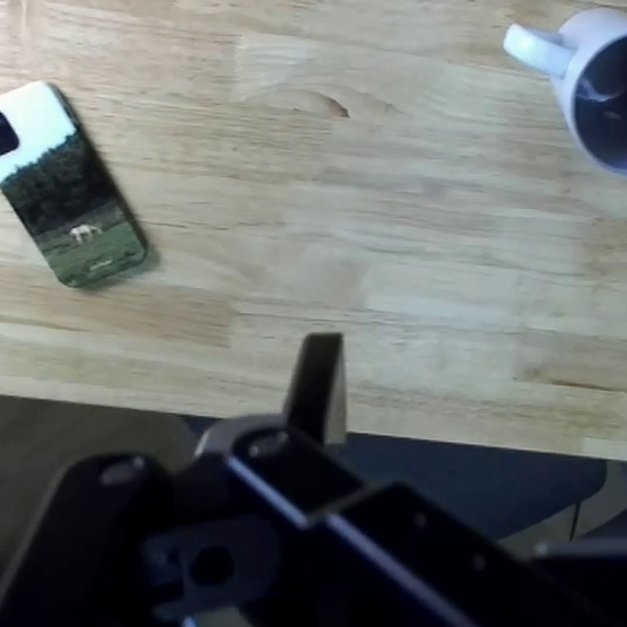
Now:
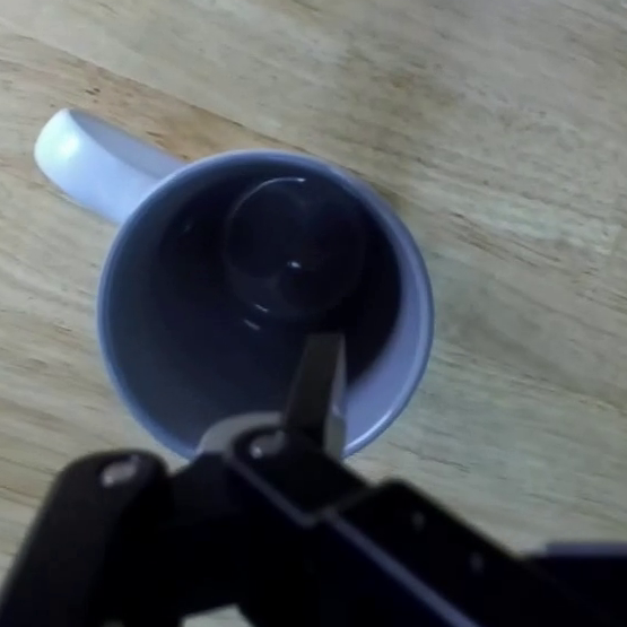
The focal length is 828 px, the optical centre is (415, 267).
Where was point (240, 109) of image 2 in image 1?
out of view
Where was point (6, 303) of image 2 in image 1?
[444, 128]
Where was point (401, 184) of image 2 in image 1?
out of view
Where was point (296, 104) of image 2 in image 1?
out of view
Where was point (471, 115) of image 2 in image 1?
out of view
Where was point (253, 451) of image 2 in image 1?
on the gripper
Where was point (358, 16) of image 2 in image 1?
out of view
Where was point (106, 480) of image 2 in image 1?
on the gripper
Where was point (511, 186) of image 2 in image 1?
out of view
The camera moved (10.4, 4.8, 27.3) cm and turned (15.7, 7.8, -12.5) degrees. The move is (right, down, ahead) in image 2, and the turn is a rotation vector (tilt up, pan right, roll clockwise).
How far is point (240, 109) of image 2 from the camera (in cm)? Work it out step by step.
Same point in image 1: out of view, so can't triangulate
Depth by eye ≈ 32.2 cm
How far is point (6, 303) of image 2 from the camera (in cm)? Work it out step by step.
Same point in image 1: (444, 128)
Lens distortion: small
Corrected for the turn = (444, 128) rotated by (-15.7, -7.8, 12.5) degrees = (336, 352)
Shift in x = 336 - 6 = 330 px
Pixels from centre = 336 - 415 = -79 px
Depth = (focal length * move right - pixels from centre * move ahead) / shift = (828 * 10.4 - (-79) * 27.3) / 330 = (8611.2 - (-2156.7)) / 330 = 10767.9 / 330 = 32.6 cm
